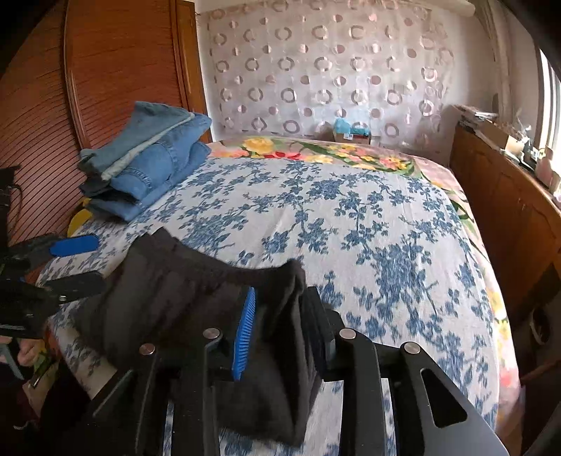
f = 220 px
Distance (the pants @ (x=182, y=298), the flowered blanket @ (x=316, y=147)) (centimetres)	119.8
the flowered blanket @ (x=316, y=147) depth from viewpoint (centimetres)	117.6
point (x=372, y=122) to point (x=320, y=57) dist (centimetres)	74.1
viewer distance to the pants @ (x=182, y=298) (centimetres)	18.2
